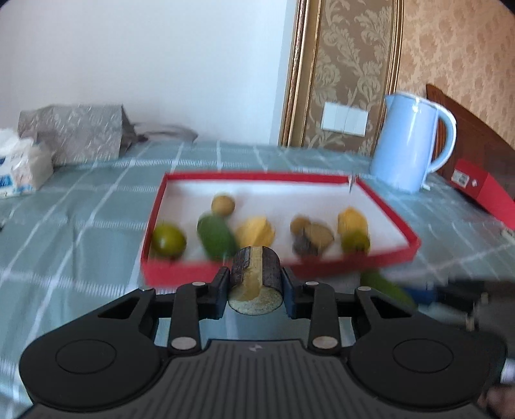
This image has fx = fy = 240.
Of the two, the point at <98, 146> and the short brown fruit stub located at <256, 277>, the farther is the point at <98, 146>.
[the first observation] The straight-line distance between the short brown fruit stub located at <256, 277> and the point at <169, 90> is 720 millimetres.
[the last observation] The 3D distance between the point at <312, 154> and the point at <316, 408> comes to 636 millimetres.
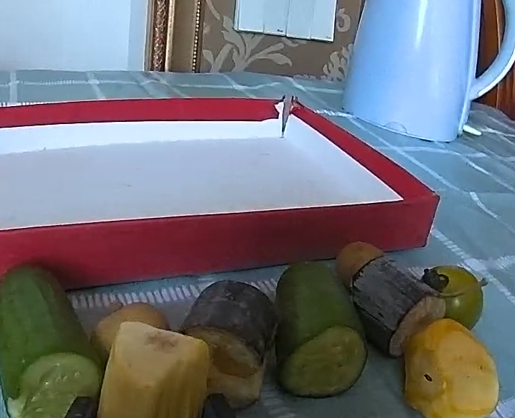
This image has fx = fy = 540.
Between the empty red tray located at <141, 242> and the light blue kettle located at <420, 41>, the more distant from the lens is the light blue kettle.
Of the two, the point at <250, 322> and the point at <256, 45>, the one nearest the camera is the point at <250, 322>.
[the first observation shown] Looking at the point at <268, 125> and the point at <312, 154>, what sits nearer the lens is the point at <312, 154>.
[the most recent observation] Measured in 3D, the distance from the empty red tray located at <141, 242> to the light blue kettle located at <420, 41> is 469 millimetres.
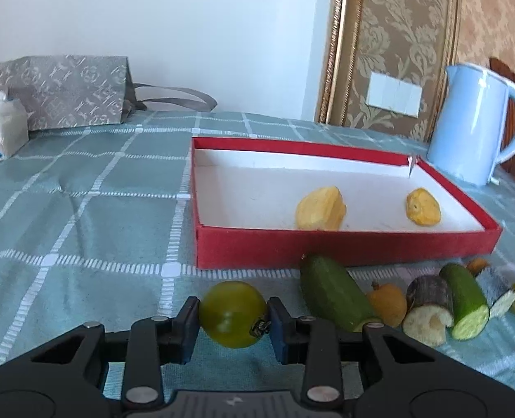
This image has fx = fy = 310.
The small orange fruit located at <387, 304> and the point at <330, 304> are 39 millimetres apart.
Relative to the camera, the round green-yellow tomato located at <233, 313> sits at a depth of 127 millimetres.
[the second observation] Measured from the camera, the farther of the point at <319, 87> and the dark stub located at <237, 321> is the point at <319, 87>.
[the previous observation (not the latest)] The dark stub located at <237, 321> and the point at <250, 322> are 5 millimetres apart.
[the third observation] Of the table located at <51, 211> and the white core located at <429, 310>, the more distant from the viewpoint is the table.
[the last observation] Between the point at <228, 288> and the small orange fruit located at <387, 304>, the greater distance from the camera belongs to the small orange fruit located at <387, 304>.
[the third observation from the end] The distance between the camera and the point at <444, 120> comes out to 418 millimetres.
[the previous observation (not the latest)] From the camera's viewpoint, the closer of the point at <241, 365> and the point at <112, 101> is the point at <241, 365>.
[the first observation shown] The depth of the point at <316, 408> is 37 millimetres.
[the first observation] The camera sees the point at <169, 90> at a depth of 649 millimetres.
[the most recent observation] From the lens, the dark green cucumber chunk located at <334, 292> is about 159 millimetres away.
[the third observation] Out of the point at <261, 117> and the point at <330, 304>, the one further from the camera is the point at <261, 117>.
